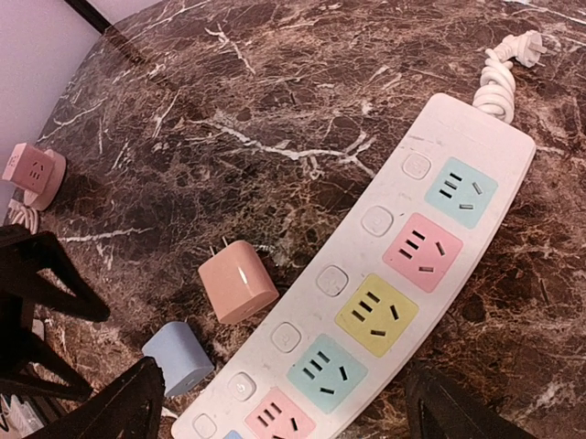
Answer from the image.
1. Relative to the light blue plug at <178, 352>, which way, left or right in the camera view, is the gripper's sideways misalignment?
right
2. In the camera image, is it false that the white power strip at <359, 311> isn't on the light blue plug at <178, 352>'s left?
no
